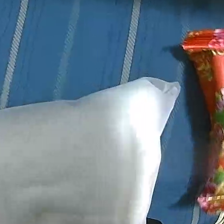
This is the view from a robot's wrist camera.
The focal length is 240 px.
Need depth of pixel [207, 5] from the camera.
A: 7.3 cm
B: 24.6 cm
C: 13.4 cm
D: 45.2 cm
C: 13.4 cm

Please tell me the depth of pixel [119, 149] as seen from the camera.
A: 35.0 cm
B: 21.3 cm
C: 7.9 cm
D: 13.0 cm
C: 7.9 cm

pixel [211, 2] further from lens than the plain white pillow-shaped pack located at [61, 174]
A: Yes
B: No
A: Yes

Tell me which of pixel [222, 54] and pixel [102, 151] is more distant from the lens.
A: pixel [102, 151]
B: pixel [222, 54]
B: pixel [222, 54]

Range to pixel [49, 139]?
A: 5.3 cm
B: 7.6 cm
C: 3.7 cm
D: 2.6 cm
B: 7.6 cm

What's the depth of pixel [86, 198] in this frame?
A: 4.0 cm
B: 7.8 cm
B: 7.8 cm

distance from pixel [49, 139] to the plain white pillow-shaped pack located at [61, 174]? [cm]
1.2 cm

How much is the distance from pixel [119, 149] to pixel [86, 198]? [cm]
2.0 cm

